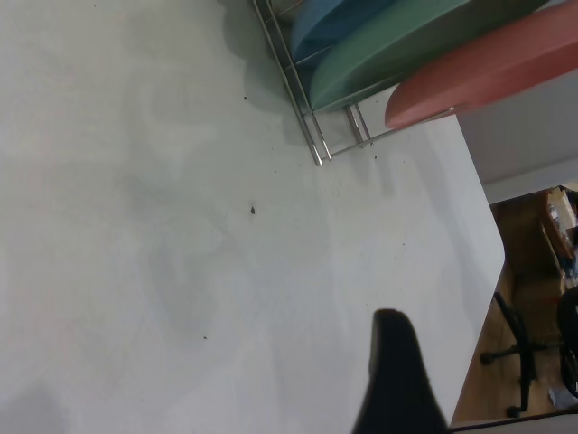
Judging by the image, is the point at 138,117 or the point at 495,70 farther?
the point at 495,70

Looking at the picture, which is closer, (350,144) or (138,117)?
(138,117)

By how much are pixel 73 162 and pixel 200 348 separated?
4.22 inches

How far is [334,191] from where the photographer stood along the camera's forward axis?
0.42 m

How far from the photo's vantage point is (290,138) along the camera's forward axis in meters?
0.39

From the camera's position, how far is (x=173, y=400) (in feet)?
0.84

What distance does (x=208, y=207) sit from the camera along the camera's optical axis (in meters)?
0.30

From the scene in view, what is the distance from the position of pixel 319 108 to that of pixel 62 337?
0.795 ft

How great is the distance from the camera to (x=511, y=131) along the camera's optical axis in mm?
1440

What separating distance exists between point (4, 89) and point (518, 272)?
3339mm

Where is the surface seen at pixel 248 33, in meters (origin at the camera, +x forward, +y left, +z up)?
(0.378, 0.032, 0.130)

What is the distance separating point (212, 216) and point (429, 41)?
16.0 centimetres

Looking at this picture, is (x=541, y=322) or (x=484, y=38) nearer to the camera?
(x=484, y=38)

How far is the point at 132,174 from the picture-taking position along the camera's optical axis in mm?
268

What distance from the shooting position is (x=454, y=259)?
23.87 inches

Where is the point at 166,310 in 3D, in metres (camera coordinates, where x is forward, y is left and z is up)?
(0.265, 0.061, -0.041)

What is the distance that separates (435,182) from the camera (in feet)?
2.02

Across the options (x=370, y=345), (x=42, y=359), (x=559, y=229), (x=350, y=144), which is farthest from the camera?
(x=559, y=229)

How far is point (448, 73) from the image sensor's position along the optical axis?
32.9 cm

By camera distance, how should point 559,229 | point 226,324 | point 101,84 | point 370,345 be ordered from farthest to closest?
1. point 559,229
2. point 226,324
3. point 101,84
4. point 370,345

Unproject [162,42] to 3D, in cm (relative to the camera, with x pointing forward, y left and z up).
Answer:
(30.8, 7.3, 10.0)

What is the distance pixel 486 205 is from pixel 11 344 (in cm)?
66.5

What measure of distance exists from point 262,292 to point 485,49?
18.7 cm
